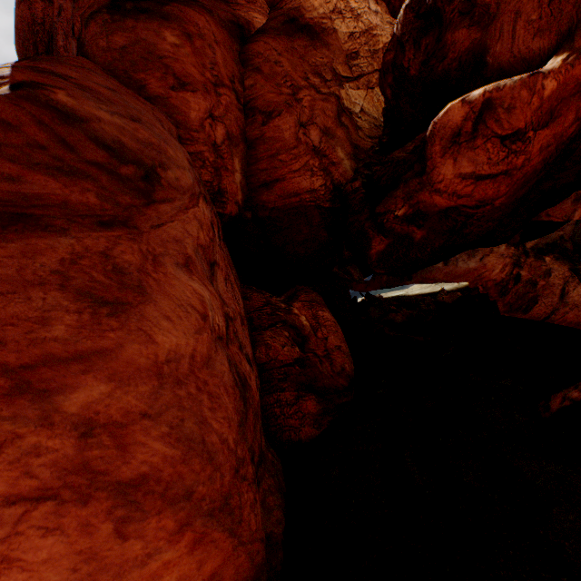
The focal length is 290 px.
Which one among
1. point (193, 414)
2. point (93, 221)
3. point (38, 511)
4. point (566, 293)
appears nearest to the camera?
point (38, 511)

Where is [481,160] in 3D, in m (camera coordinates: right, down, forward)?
(6.18, -4.21, 9.39)

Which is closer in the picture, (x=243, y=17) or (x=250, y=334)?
(x=250, y=334)

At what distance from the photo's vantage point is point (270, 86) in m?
15.0

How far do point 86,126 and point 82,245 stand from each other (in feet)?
12.8

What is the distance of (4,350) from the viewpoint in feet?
18.3

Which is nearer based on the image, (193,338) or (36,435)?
(36,435)

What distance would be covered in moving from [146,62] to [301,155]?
7.98 meters

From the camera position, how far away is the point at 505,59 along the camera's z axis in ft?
29.0

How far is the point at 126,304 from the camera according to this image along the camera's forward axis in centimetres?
700

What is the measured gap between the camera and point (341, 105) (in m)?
16.4

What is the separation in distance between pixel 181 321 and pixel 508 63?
40.6 ft

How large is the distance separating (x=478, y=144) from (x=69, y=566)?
47.0 ft

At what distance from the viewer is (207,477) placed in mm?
6684

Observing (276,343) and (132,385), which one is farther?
(276,343)

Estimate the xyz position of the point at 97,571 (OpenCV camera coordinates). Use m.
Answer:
(-3.51, 5.12, 5.29)

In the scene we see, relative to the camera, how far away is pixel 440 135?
30.4 ft

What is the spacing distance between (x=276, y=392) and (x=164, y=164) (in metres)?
10.0

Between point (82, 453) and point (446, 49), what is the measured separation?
16469 millimetres

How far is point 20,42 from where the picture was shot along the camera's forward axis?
835 inches

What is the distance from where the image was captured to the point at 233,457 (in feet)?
25.2

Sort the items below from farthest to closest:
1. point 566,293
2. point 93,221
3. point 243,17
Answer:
point 243,17
point 566,293
point 93,221

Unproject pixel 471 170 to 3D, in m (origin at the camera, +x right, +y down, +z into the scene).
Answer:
(5.97, -3.97, 9.58)
